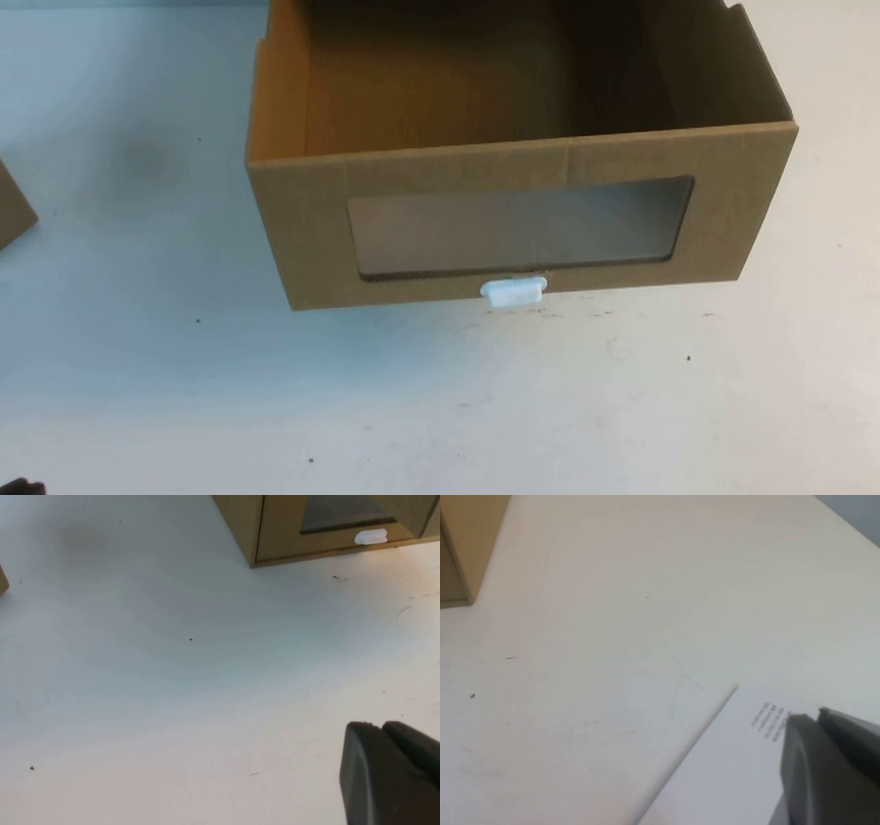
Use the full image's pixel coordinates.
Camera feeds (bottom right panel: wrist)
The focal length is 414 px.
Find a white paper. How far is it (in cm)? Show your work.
Position in the image: (729, 771)
Edges: (696, 743), (778, 801)
Span in pixels = sqrt((778 - 696)^2 + (801 - 743)^2) = 100 px
Real span: about 6.1 cm
Depth = focal length * real span / span in pixels = 414 * 6.1 / 100 = 25.3 cm
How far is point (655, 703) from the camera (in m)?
0.303
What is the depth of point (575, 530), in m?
0.537
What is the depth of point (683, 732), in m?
0.281
